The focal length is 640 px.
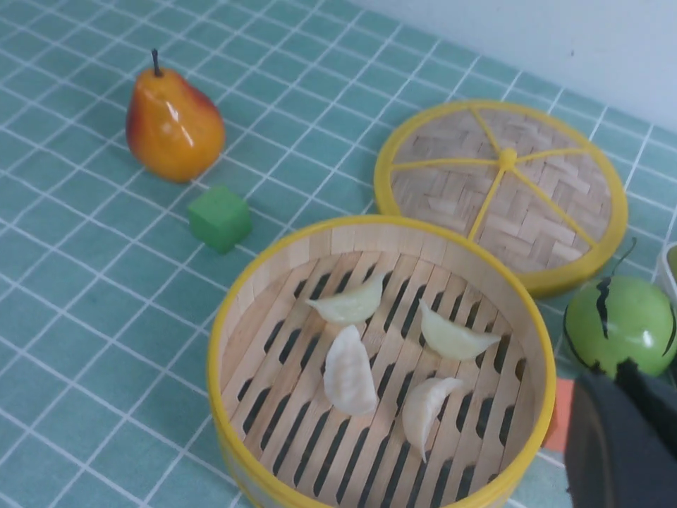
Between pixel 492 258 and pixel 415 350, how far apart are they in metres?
0.086

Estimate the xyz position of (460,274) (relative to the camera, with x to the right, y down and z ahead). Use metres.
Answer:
(0.092, 0.015, 0.478)

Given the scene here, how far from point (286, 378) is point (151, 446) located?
10.2 centimetres

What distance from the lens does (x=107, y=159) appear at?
610mm

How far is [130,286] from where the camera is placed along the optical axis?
1.705 feet

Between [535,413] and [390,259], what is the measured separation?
157mm

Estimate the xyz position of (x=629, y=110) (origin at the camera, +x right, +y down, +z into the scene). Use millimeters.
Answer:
(300, -148, 657)

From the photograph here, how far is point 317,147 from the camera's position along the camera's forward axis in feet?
2.047

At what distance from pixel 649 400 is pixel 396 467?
323 millimetres

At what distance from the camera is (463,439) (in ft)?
1.334

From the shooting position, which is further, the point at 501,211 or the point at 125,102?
the point at 125,102

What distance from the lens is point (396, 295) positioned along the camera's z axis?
481mm

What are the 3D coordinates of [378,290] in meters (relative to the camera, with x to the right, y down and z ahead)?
(0.029, 0.027, 0.471)

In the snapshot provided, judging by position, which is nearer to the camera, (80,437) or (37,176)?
(80,437)

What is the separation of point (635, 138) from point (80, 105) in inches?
21.97

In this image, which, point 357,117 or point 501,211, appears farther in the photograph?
point 357,117

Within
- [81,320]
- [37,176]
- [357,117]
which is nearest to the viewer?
[81,320]

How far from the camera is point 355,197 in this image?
582 mm

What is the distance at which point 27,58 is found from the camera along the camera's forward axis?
0.706m

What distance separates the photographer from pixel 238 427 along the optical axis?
0.413 meters

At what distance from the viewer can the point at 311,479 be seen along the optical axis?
0.395 m

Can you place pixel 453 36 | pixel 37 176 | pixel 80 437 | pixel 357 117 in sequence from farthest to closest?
pixel 453 36 → pixel 357 117 → pixel 37 176 → pixel 80 437

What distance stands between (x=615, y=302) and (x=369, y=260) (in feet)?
0.576
